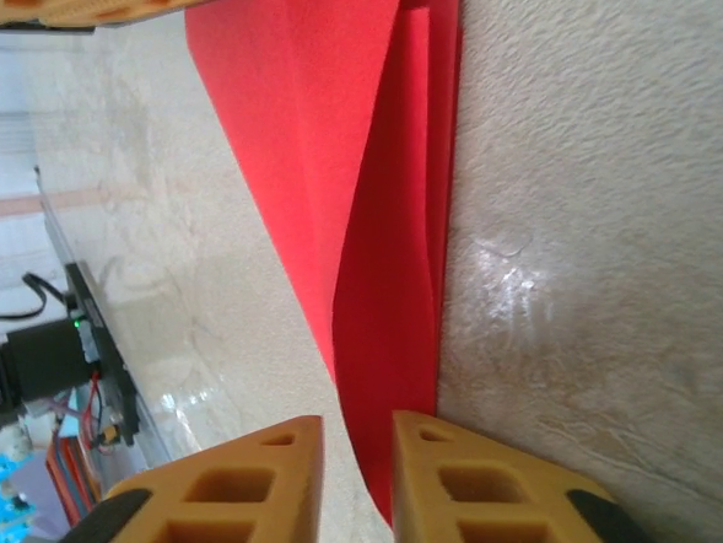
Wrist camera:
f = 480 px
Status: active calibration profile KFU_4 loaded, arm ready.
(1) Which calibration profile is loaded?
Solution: The loaded calibration profile is KFU_4.
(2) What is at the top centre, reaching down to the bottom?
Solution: It is a folded piece of red paper.
(3) Of point 157,415 and the point at 384,251, which sits deeper in the scene?
Solution: point 157,415
(4) Need the farther of point 188,439 and point 373,17 from the camera.
Solution: point 188,439
(5) Could you estimate how far point 487,125 is from the camera, in cm?
Solution: 6.7
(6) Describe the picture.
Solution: A gripper with orange-yellow fingers is at the end of a folded red paper on a mottled beige surface, with black equipment and wires in the background at left.
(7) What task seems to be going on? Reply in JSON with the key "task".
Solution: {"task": "gripping or folding a piece of red paper"}
